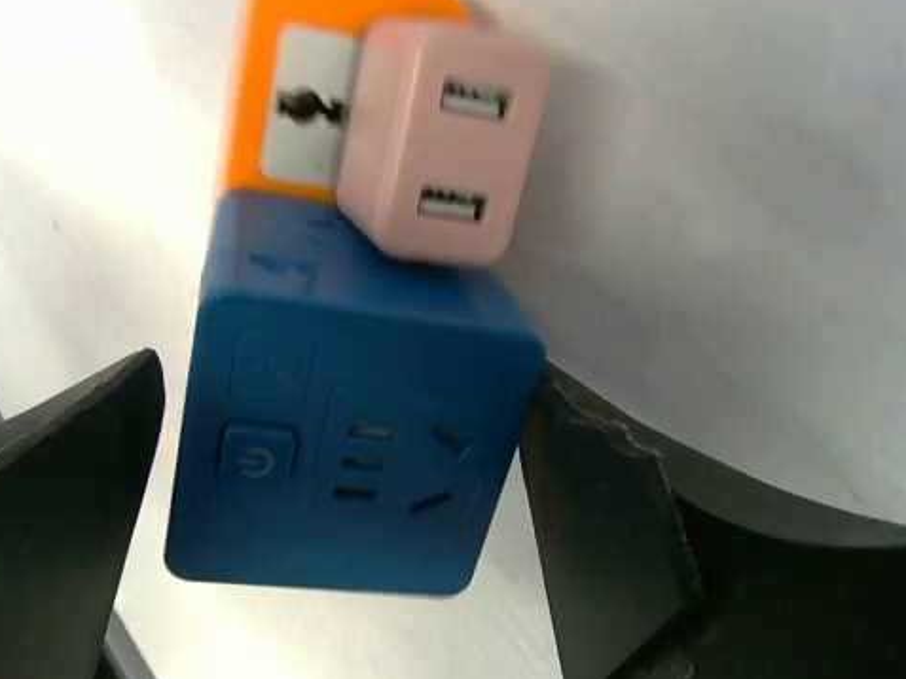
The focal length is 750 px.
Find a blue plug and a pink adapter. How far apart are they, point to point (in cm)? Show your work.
Blue plug: pixel (361, 385), depth ≈ 12.1 cm
Pink adapter: pixel (450, 95), depth ≈ 12.4 cm
Offset across the image ≈ 5.0 cm
Depth offset = 12.4 - 12.1 = 0.3 cm
Distance = √(offset across the image² + depth offset²) = √(5.0² + 0.3²) = 5.0 cm
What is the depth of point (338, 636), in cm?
25.0
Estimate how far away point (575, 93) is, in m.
0.169
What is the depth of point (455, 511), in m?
0.133
